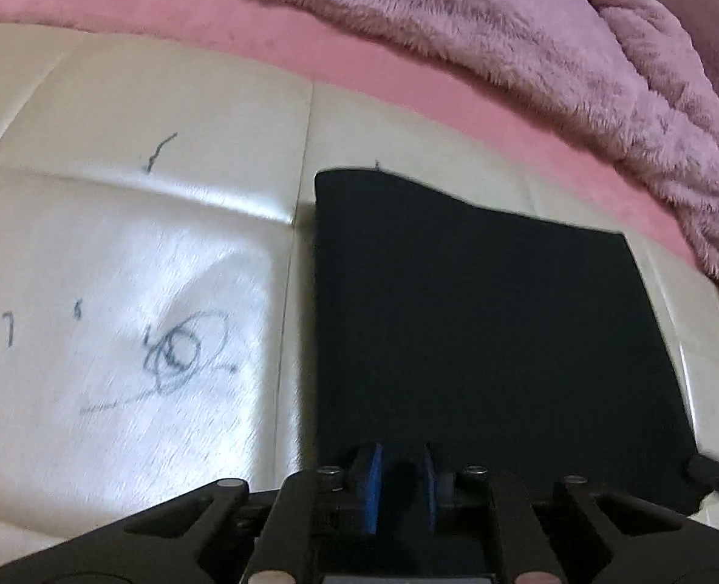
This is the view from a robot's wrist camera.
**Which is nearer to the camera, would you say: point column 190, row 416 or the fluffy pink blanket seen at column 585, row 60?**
point column 190, row 416

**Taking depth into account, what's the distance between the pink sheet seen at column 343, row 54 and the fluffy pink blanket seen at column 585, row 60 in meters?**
0.267

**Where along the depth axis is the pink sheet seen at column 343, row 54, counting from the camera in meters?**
0.354

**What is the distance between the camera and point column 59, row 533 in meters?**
0.134

